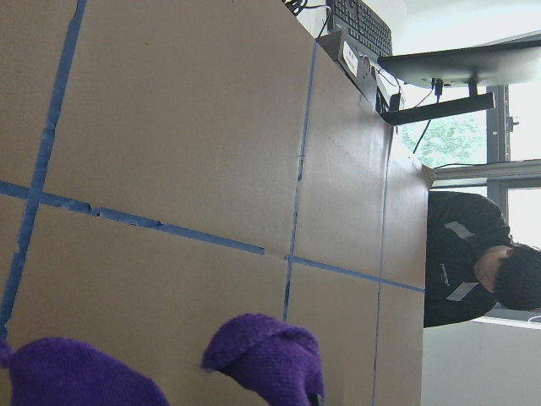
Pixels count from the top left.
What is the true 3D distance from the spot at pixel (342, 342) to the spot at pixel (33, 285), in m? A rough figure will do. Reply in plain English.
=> Between the spot at pixel (342, 342) and the spot at pixel (33, 285), the distance is 0.60 meters.
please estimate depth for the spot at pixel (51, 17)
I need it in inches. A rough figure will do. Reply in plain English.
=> The distance between the lens and the spot at pixel (51, 17) is 13 inches.
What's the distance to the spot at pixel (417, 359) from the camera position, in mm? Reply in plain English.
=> Looking through the camera, the spot at pixel (417, 359) is about 1172 millimeters away.
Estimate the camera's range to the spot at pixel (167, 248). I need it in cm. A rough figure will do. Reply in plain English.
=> From the lens, the spot at pixel (167, 248) is about 43 centimeters away.
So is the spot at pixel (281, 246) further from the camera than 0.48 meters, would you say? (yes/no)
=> yes
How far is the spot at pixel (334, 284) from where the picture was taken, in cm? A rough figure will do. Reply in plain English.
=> The distance between the lens and the spot at pixel (334, 284) is 75 centimeters.
